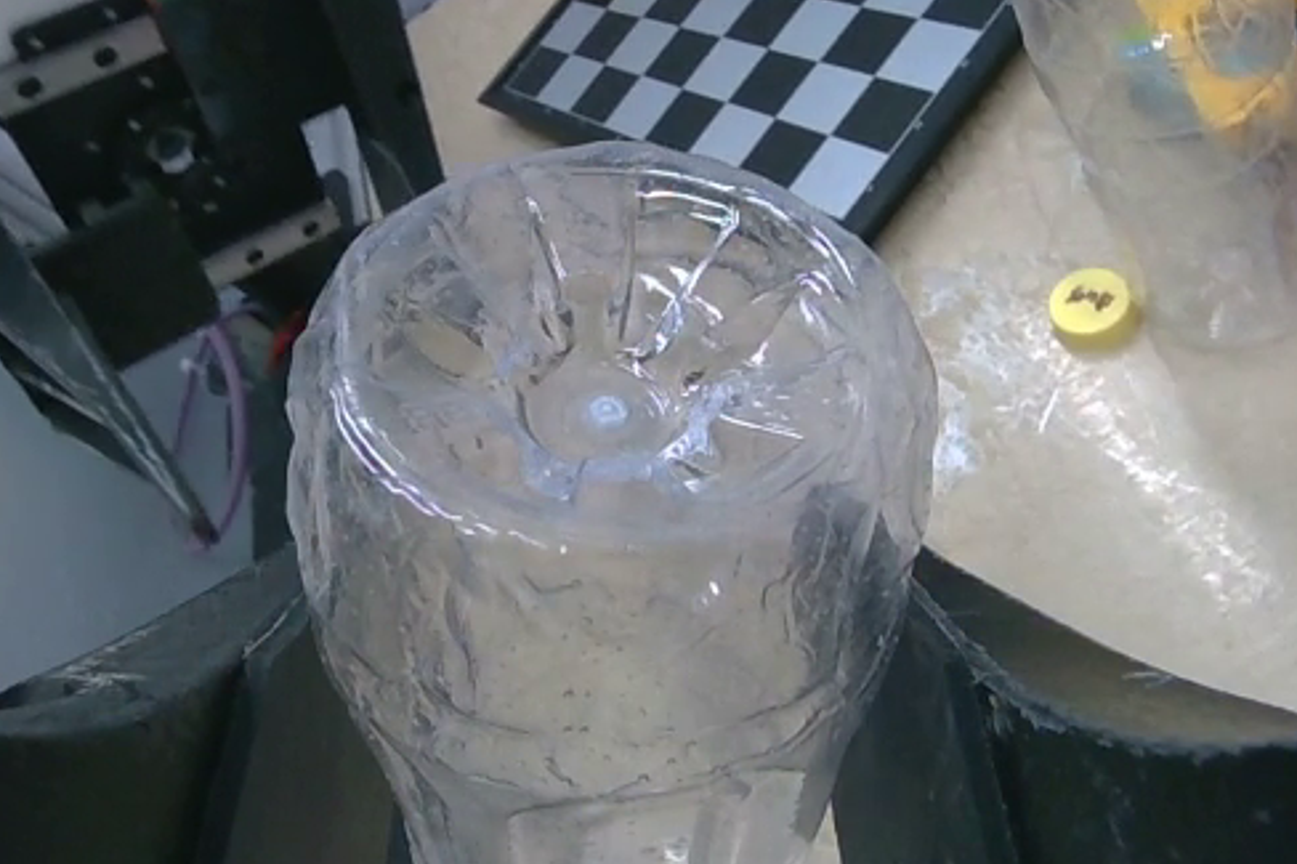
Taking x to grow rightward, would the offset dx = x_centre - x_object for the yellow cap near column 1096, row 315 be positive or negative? Negative
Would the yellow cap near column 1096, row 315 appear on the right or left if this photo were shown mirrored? Left
